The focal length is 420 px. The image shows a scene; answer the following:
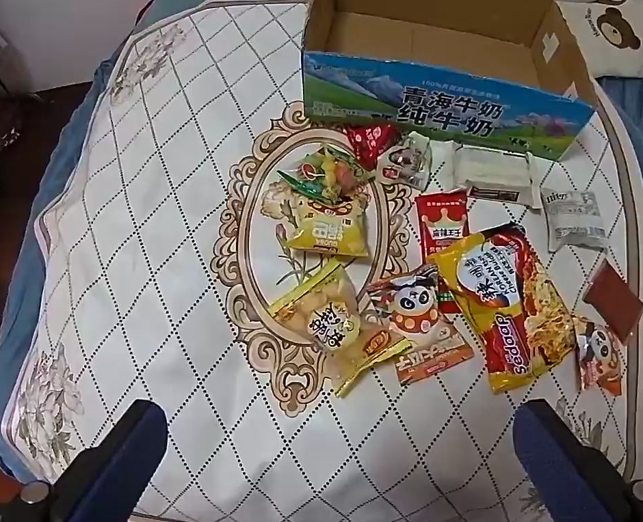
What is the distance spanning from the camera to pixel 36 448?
510 mm

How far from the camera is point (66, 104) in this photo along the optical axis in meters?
1.640

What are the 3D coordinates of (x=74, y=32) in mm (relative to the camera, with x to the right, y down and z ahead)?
(-1038, -967, 1347)

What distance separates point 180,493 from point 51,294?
345 millimetres

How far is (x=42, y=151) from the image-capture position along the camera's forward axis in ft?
5.061

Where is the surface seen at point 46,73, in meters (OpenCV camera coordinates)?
(-1.322, -0.913, 1.554)

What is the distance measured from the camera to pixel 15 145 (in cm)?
156.8

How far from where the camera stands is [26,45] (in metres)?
1.379

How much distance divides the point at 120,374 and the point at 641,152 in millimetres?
1077

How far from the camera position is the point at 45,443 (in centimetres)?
50.0

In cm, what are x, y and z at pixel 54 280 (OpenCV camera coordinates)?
(-40.5, 2.5, 54.4)

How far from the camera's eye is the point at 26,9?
120.1 centimetres

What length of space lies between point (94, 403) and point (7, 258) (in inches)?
52.64

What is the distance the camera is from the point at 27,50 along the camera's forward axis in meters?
1.408

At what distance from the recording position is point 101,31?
135.8 centimetres
